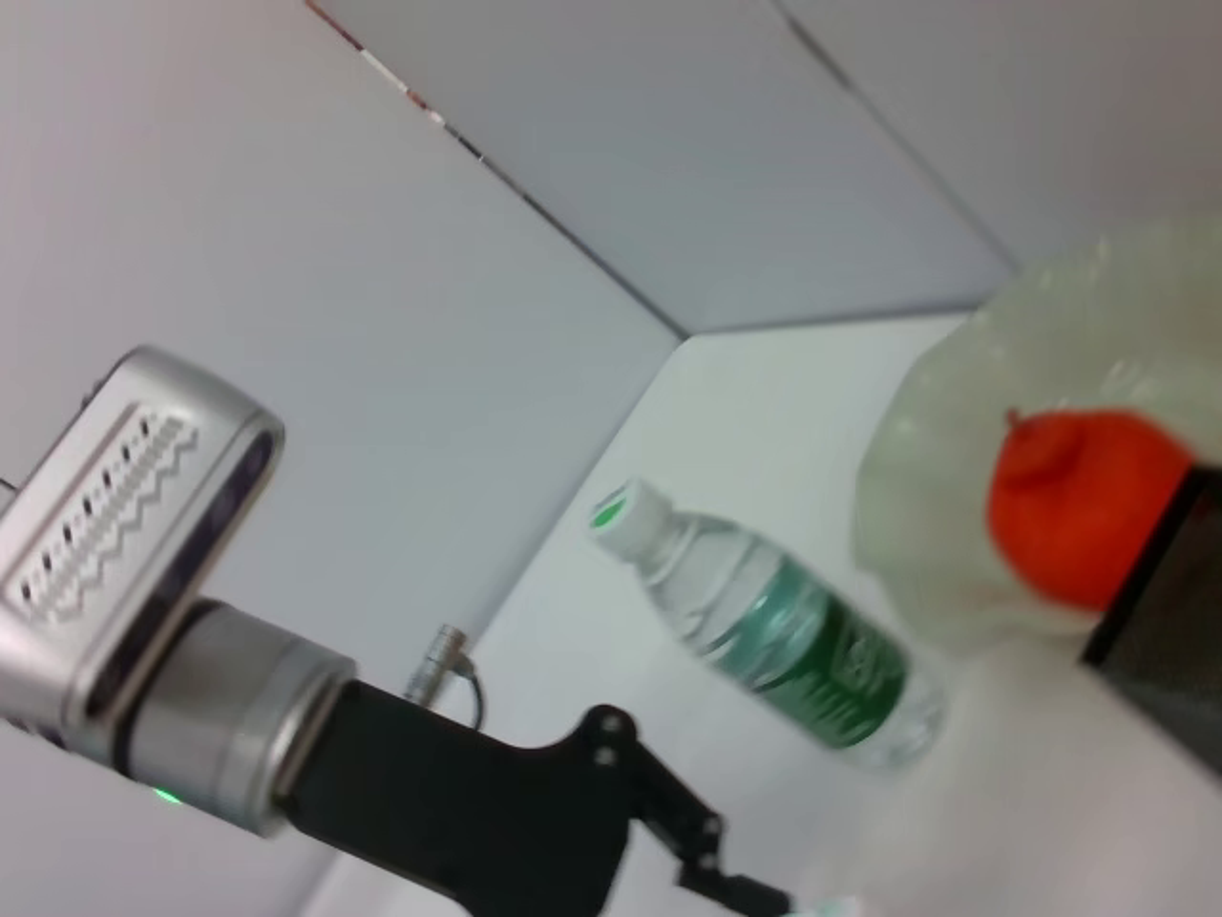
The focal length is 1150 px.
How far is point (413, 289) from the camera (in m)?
0.896
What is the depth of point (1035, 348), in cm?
56.1
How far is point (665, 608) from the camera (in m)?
0.478
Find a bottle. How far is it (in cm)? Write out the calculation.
Position in the image: (749, 610)
Endpoints: (728, 674), (803, 568)
Size in pixels = √((803 − 728)² + (674 − 568)²) = 130 px
Actual size ≈ 5.4 cm
Depth = focal length × actual size / size in pixels = 1150 × 5.4 / 130 = 47.8 cm
